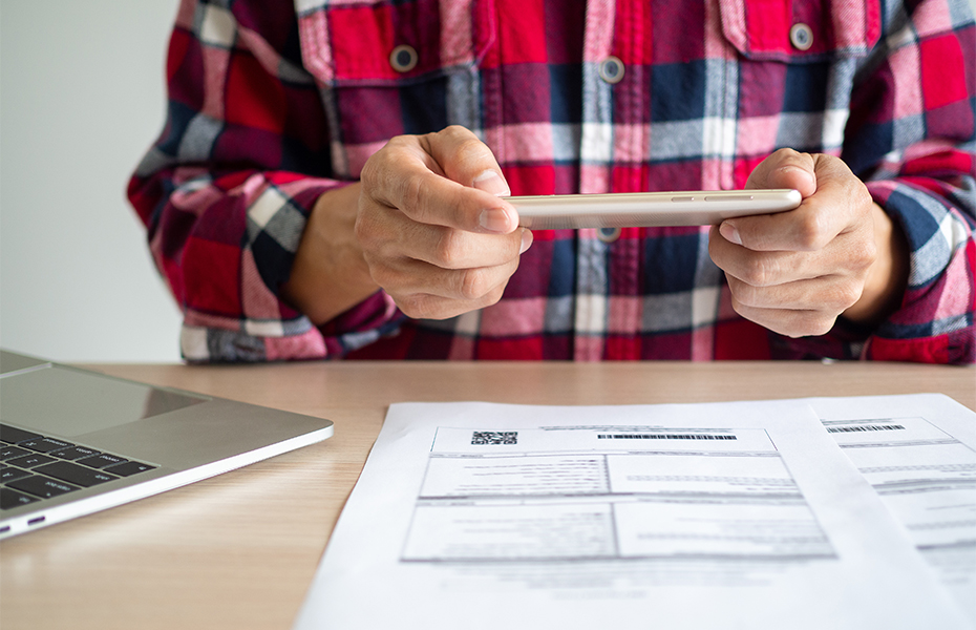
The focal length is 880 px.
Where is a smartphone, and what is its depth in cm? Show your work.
Location: (648, 208)
Opposite edges: (505, 200), (801, 200)
Apparent span = 801 - 505 = 296 px
Actual span ≈ 14.1 cm
Distance = focal length · actual span / apparent span = 880 · 14.1 / 296 = 41.9 cm
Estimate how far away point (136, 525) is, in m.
0.372
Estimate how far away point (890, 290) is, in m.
0.616
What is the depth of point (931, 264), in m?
0.594
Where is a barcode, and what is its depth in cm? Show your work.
Location: (663, 437)
Opposite edges: (596, 436), (735, 437)
Apparent span = √((735 - 596)² + (437 - 436)²) = 139 px
Actual span ≈ 7.0 cm
Distance = focal length · actual span / apparent span = 880 · 7.0 / 139 = 44.3 cm
